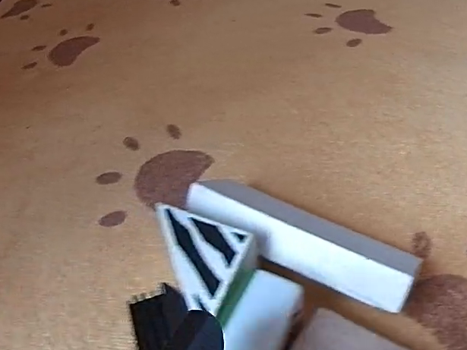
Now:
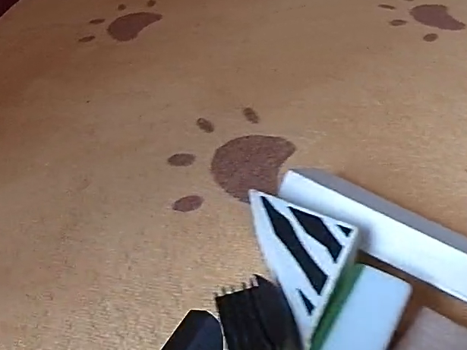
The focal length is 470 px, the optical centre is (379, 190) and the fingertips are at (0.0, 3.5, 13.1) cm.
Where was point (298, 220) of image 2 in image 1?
[198, 230]
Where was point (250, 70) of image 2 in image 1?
[177, 87]
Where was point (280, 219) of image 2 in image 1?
[181, 230]
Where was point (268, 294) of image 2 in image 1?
[173, 301]
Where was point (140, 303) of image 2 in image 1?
[69, 313]
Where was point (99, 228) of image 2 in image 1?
[35, 246]
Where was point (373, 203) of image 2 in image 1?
[274, 210]
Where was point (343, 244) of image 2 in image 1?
[237, 250]
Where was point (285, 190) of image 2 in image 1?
[191, 202]
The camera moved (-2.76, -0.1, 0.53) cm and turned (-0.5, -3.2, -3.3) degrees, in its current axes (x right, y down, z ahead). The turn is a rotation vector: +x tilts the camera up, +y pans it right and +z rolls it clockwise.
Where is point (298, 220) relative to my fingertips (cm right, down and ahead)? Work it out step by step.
In image 1: (198, 230)
Lens distortion: too large to triangulate
Estimated depth ≈ 14.9 cm
Right of the camera = (x - centre x) · depth / focal length = (298 - 379) · 14.9 / 470 = -2.6 cm
Down from the camera = (y - centre y) · depth / focal length = (220 - 190) · 14.9 / 470 = 1.0 cm
From the fingertips = (right, down, depth) - fingertips = (-2.6, 1.0, 14.9) - (0.0, 3.5, 13.1) = (-2.6, -2.5, 1.8) cm
Is that point where the fingertips would close? no
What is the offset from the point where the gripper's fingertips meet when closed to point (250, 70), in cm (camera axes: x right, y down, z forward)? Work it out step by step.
In image 1: (177, 87)
Lens distortion: too large to triangulate
Estimated depth ≈ 25.2 cm
Right of the camera ≈ -7.3 cm
Down from the camera ≈ -6.8 cm
From the fingertips = (right, down, depth) - fingertips = (-7.3, -6.8, 25.2) - (0.0, 3.5, 13.1) = (-7.3, -10.3, 12.1) cm
Is that point where the fingertips would close? no
